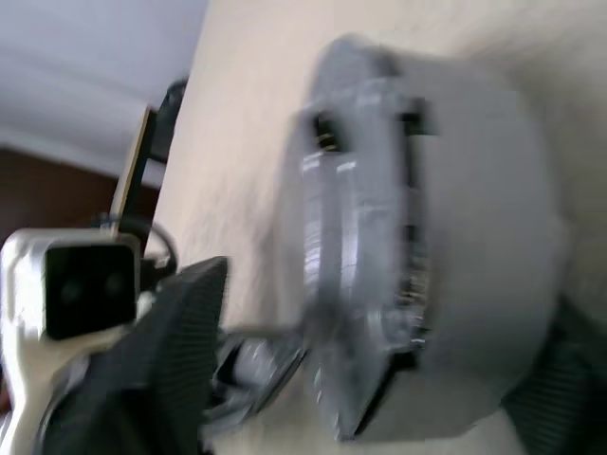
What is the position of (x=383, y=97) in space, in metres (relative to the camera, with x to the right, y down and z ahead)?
(0.015, -0.024, 0.068)

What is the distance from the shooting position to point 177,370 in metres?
0.065

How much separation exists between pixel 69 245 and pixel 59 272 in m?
0.013

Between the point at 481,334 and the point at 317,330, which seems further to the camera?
the point at 317,330

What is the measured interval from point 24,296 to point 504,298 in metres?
0.195

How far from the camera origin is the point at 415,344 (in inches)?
2.50

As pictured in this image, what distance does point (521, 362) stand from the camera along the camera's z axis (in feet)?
0.217

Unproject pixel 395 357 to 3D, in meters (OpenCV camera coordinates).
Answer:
(0.016, 0.022, 0.064)

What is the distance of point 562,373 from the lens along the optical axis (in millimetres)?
61

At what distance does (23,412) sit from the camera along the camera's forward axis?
6.38 inches

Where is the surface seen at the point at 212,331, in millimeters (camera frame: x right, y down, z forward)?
(-20, 23, 85)

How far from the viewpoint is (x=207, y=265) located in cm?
9.3

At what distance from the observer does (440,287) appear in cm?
6.2

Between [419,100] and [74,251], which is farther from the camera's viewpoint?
[74,251]

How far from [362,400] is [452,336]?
0.022 metres

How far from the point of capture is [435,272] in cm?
6.2

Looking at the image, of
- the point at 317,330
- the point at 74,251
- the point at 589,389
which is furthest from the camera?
the point at 74,251

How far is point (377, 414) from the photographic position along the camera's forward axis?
71 mm

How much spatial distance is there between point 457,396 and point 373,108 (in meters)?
0.057

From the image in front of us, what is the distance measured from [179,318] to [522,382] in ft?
0.208

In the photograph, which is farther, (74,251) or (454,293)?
(74,251)

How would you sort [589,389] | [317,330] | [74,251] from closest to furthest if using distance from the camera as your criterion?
[589,389] < [317,330] < [74,251]
